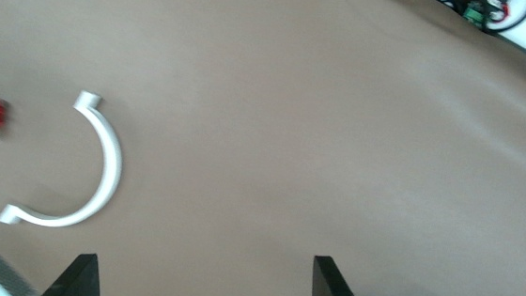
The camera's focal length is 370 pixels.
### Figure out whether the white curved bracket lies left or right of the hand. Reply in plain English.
With the gripper as reference, the white curved bracket sits to the left.

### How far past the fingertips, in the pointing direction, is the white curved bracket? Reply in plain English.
Only counting the approach direction, the white curved bracket is forward of the fingertip plane by 11.5 inches.

